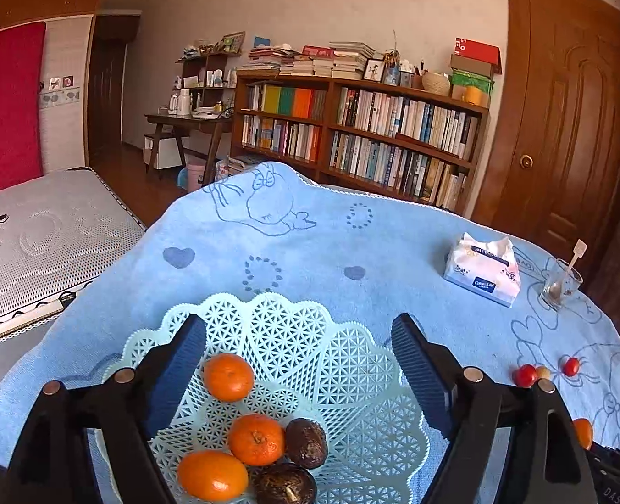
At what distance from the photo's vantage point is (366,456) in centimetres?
16.3

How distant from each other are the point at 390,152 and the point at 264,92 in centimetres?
101.1

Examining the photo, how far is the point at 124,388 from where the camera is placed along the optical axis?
0.062m

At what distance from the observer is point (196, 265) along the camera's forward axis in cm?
28.0

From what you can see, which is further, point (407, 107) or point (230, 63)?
point (230, 63)

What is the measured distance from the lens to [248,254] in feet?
1.157

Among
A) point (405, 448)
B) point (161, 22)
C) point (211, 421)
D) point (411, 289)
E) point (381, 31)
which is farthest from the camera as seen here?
point (161, 22)

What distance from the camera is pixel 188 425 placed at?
6.71 inches

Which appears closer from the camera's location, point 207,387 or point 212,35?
point 207,387

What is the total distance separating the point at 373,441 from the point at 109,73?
6.007 meters

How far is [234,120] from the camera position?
1.864 meters

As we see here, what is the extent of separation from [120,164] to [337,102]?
3182 mm

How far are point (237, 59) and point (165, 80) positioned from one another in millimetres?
1579

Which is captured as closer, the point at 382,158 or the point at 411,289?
the point at 411,289

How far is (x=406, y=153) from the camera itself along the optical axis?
4.252 feet

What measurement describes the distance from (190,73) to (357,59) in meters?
1.946

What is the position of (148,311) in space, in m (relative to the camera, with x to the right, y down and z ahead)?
(-0.138, 0.053, 0.211)

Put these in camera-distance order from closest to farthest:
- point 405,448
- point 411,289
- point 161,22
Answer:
1. point 405,448
2. point 411,289
3. point 161,22

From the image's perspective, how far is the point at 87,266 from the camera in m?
0.777

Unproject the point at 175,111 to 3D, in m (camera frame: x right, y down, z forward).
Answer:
(-1.199, -1.261, 2.111)

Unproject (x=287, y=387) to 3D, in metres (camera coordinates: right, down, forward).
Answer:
(-0.018, 0.117, 0.225)

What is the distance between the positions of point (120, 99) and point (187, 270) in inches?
230.21

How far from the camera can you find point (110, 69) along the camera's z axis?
339.3 centimetres
